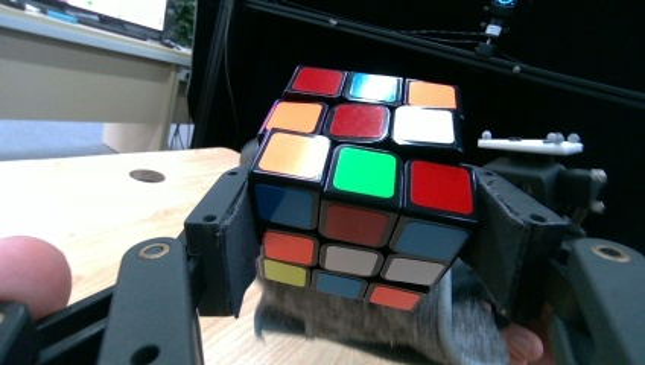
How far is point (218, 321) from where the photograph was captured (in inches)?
11.03

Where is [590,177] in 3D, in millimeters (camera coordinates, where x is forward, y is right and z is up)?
(191, 157, 3)

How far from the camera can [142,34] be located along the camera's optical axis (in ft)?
6.105

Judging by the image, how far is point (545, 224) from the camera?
0.068m

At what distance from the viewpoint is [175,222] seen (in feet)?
1.301

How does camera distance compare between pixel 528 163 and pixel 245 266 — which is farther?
pixel 528 163

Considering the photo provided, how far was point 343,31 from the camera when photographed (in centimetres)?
126.0

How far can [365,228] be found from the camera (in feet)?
0.295

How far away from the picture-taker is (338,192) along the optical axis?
0.085m

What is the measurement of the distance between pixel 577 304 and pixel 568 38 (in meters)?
1.318

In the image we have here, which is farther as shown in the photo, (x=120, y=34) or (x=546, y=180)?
(x=120, y=34)

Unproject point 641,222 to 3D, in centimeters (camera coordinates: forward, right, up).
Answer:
(102.6, 99.8, -12.7)

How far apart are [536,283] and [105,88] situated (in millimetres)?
1841

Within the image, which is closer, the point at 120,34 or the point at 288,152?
the point at 288,152

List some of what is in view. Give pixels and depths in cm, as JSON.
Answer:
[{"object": "cube", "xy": [362, 186], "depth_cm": 8.6}]

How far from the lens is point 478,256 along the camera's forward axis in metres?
0.089

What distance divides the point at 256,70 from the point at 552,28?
1.156m

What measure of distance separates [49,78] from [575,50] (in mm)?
1920
